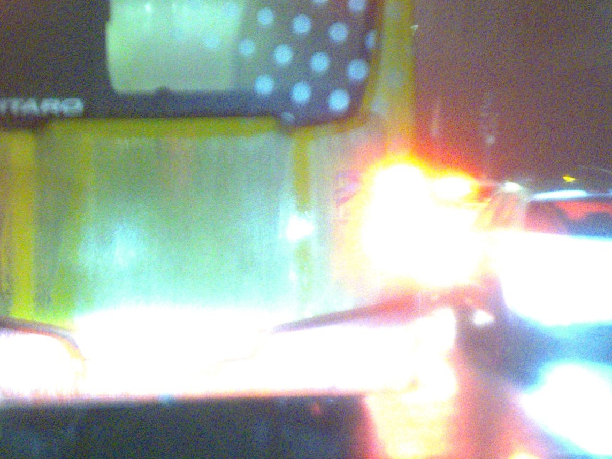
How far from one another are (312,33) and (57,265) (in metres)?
1.64

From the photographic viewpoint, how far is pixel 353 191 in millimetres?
8794

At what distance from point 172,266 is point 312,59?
1.19 metres

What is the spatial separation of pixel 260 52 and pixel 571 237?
23.6 ft

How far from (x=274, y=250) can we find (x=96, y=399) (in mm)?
1107

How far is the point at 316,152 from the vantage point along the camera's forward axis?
876 centimetres

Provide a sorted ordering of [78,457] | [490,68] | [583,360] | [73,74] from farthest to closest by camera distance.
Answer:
1. [490,68]
2. [583,360]
3. [78,457]
4. [73,74]

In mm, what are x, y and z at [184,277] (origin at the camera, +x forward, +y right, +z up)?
(8749, -582, -226)

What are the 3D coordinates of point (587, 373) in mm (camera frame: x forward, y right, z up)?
(15326, 2343, -1195)

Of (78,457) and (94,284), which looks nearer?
(94,284)

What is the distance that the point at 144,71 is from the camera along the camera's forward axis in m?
8.73

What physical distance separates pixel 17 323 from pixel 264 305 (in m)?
1.18

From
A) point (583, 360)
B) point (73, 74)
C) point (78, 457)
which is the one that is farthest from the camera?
point (583, 360)

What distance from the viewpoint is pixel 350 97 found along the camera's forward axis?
879 cm

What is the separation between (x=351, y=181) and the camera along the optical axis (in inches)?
346

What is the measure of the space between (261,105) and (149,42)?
24.0 inches

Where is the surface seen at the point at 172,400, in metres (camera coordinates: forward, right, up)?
(8.76, -0.64, -0.81)

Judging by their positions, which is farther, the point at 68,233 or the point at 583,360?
the point at 583,360

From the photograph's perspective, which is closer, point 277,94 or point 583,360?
point 277,94

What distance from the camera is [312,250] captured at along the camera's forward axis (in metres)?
8.78

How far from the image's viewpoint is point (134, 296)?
28.7 ft

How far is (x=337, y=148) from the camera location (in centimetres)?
878

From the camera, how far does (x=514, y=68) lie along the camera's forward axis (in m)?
51.7
